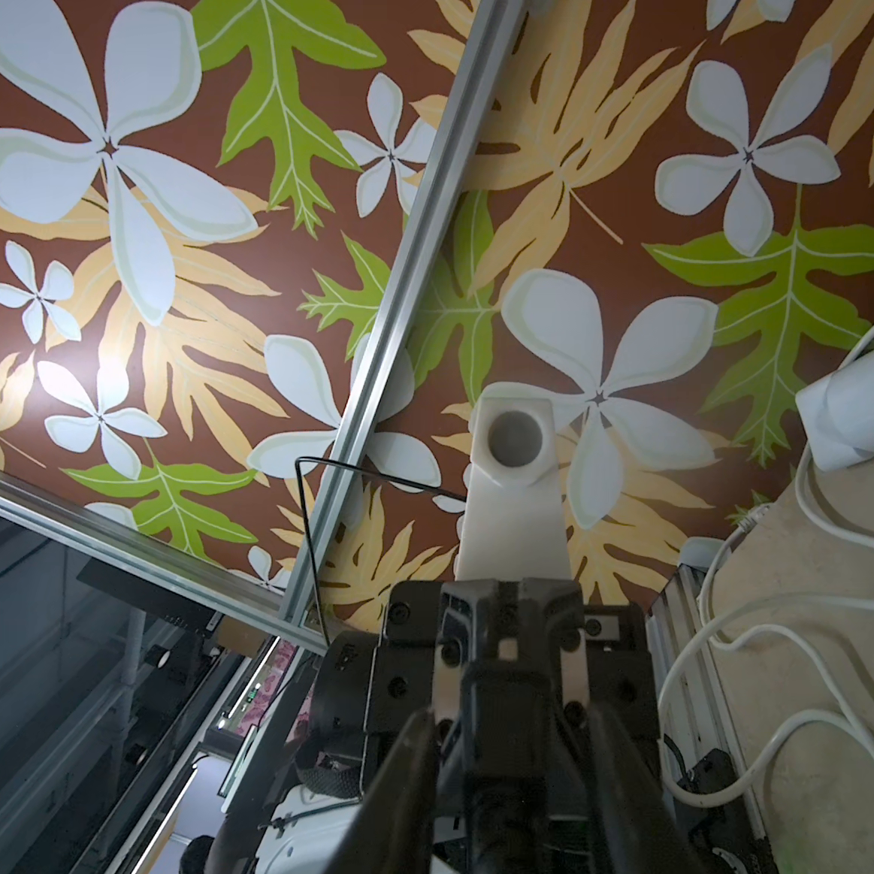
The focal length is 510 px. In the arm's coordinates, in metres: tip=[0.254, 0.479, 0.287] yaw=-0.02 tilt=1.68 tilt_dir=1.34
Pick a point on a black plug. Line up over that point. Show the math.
Black plug: pixel (506, 748)
Spot straight below the gripper: (507, 738)
Offset right in the image ≈ -0.002 m
Offset up in the image ≈ -0.001 m
Image right, in the arm's axes = (cos(yaw), sin(yaw)) = (cos(-0.02), sin(-0.02)) = (1.000, -0.020)
Image up, in the arm's axes = (-sin(yaw), cos(yaw)) = (0.020, 1.000)
Move = offset right × image right + offset up × image up = -0.002 × (1.000, -0.020) + (-0.001) × (0.020, 1.000) = (-0.002, -0.001) m
Target = tip + move = (0.254, 0.479) + (-0.002, -0.001) = (0.252, 0.478) m
Distance to move = √((-0.002)² + (-0.001)²) = 0.002 m
Lined up before the move (within 0.02 m)? 0.002 < 0.02, so yes
